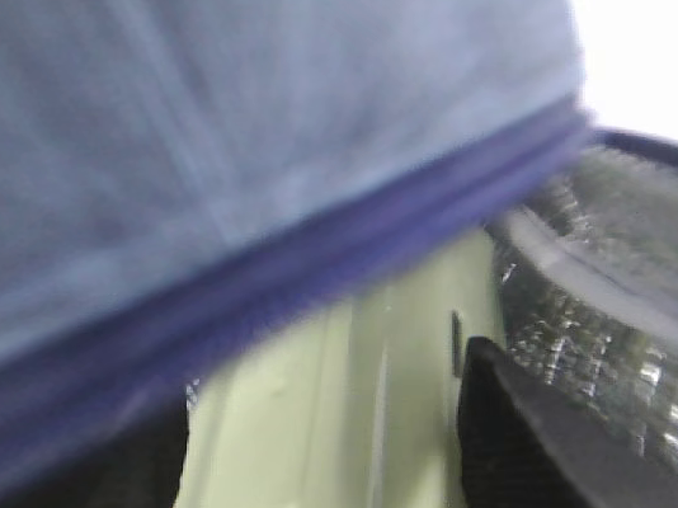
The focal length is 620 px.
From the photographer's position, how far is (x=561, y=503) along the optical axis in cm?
7.6

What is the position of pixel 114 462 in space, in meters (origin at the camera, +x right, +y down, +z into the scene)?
(-0.031, 0.029, 0.086)

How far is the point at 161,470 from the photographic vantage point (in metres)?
0.105

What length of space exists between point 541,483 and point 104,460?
2.27 inches

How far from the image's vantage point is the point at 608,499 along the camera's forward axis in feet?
0.230

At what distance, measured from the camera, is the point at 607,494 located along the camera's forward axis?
0.071 metres

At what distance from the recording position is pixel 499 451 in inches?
3.92

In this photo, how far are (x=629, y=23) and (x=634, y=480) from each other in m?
0.184

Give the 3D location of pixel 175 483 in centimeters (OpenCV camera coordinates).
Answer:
(-3.0, 4.2, 11.4)

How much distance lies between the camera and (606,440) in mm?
85

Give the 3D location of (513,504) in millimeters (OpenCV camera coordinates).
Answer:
(26, 37, 94)

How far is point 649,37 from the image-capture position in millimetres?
204

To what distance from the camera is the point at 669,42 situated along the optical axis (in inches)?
7.77

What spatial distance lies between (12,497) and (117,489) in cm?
1.7

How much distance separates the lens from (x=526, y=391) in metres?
0.097
